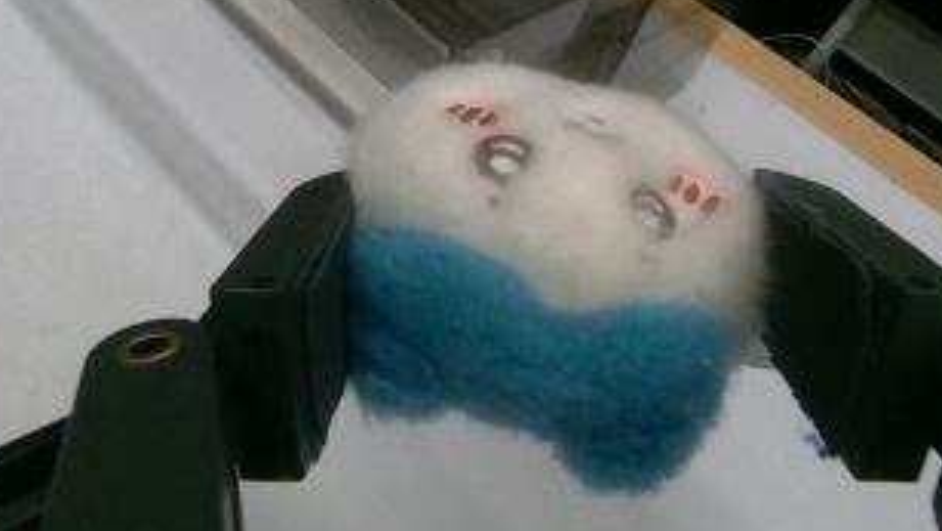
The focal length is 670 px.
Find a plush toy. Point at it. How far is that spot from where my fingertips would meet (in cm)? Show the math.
Where the fingertips would meet: pixel (557, 238), depth: about 11.2 cm
Plush toy: pixel (553, 268), depth: about 7.6 cm
Forward = object depth - fingertip depth = 7.6 - 11.2 = -3.6 cm
Right of the fingertips: about -0.3 cm
Down from the fingertips: about 0.1 cm
Straight-line distance = sqrt(forward^2 + right^2 + down^2) = sqrt((-3.6)^2 + (-0.3)^2 + 0.1^2) = 3.6 cm
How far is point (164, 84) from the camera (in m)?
0.263
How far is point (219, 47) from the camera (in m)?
0.286
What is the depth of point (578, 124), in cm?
8.9
